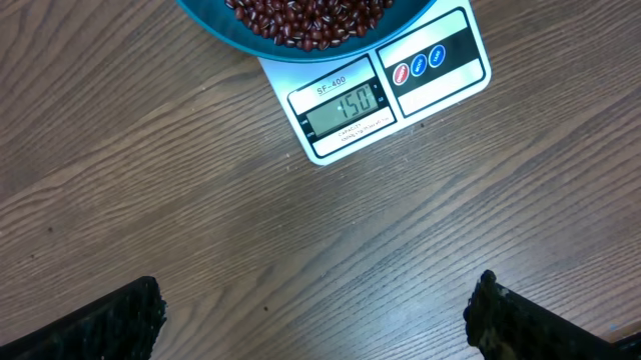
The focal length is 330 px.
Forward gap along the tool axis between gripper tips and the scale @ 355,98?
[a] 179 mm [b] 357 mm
[a]
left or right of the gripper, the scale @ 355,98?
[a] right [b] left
[a]
